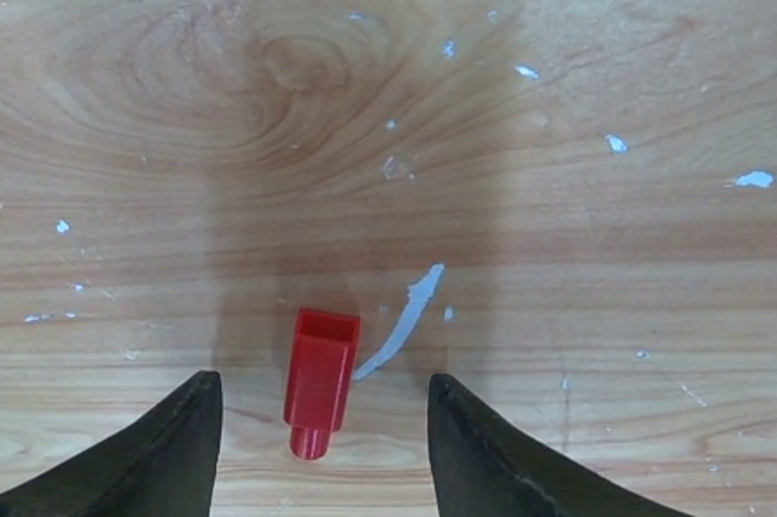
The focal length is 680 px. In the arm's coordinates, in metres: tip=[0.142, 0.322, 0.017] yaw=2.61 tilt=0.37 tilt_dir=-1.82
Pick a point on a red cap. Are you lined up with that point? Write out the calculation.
Red cap: pixel (324, 346)
Spot straight below the gripper: (299, 388)
Gap right in the picture ≈ 0.006 m
Gap up in the picture ≈ 0.015 m
Picture right, in the arm's axes = (cos(yaw), sin(yaw)) = (cos(2.61), sin(2.61)) = (-0.862, 0.507)
Picture up, in the arm's axes = (-sin(yaw), cos(yaw)) = (-0.507, -0.862)
Move = gap right * picture right + gap up * picture up = 0.006 * (-0.862, 0.507) + 0.015 * (-0.507, -0.862) = (-0.013, -0.010) m
Target = tip + move = (0.142, 0.322) + (-0.013, -0.010) = (0.129, 0.312) m
Distance to move = sqrt((-0.013)^2 + (-0.010)^2) = 0.016 m
Lined up (within 0.02 m)? 0.016 < 0.02, so yes
